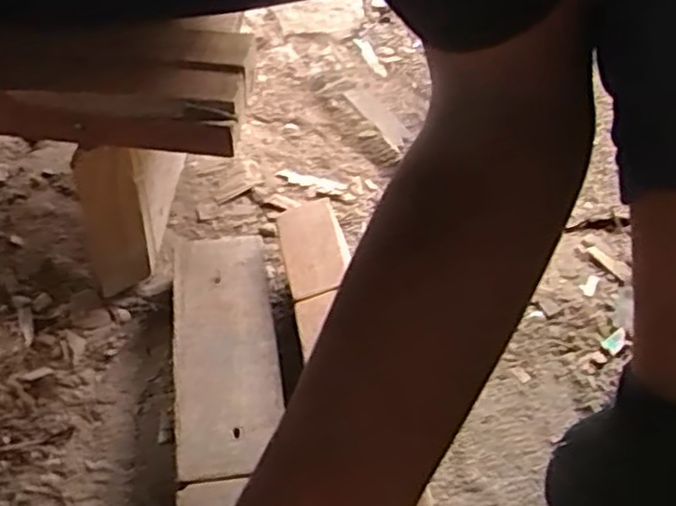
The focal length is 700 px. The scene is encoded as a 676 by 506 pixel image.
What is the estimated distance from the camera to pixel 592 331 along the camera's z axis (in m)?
0.418

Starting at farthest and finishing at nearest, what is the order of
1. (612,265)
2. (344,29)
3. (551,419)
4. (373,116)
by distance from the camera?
1. (344,29)
2. (373,116)
3. (612,265)
4. (551,419)

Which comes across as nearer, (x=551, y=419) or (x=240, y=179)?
(x=551, y=419)

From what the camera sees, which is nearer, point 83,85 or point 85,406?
point 83,85

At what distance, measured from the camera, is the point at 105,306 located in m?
0.421

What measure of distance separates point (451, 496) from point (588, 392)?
0.099m

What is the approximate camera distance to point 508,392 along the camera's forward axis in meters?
0.394

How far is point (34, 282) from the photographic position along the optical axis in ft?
1.411

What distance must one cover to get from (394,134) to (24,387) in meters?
0.350

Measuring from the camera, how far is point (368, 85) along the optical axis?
0.648 metres

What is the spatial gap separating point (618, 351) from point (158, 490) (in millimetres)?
271

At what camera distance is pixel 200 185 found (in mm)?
497

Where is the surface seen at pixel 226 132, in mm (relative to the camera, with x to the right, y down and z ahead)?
(-53, -58, 335)

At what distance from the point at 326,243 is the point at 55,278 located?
6.86 inches

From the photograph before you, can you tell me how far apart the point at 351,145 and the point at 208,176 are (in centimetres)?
13.8

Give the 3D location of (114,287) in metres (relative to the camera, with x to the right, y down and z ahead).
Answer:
(-0.131, 0.020, 0.408)

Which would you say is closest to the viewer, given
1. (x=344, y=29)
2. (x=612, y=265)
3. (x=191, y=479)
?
(x=191, y=479)

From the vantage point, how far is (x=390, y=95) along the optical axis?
0.647m

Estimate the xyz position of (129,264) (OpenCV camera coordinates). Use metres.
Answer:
(-0.122, 0.007, 0.408)

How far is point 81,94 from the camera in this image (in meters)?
0.332

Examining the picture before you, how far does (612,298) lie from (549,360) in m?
0.068

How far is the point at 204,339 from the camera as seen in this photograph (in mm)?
379

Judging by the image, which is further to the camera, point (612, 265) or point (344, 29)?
point (344, 29)
